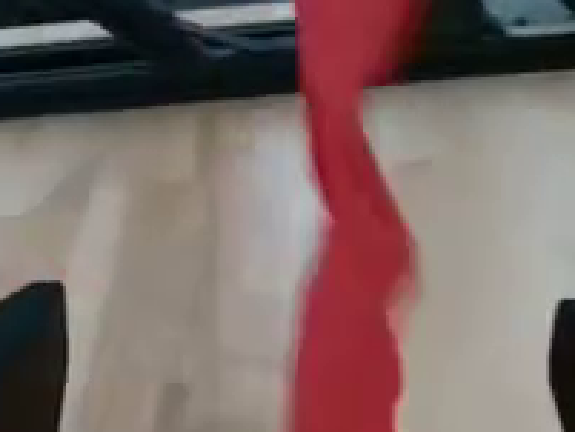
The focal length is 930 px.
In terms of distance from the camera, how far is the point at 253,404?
0.894ft

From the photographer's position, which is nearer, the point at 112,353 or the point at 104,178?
the point at 112,353

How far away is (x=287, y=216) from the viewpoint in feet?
1.214

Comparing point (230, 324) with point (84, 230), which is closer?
point (230, 324)

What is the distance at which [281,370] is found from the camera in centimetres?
28.5

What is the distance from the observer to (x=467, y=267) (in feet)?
1.078

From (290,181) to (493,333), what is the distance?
13.3 centimetres

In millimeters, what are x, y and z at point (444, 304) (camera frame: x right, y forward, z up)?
(51, 309, -29)

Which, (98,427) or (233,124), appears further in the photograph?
(233,124)

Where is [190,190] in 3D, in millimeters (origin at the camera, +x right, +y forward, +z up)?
(-43, 397, 11)

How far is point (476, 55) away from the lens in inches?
18.96

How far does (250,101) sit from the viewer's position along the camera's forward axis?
0.481 metres

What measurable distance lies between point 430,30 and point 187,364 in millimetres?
266

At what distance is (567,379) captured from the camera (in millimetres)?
104

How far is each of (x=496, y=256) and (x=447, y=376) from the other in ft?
0.231

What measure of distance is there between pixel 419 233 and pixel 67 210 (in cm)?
14.9

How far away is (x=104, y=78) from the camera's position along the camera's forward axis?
1.580 feet
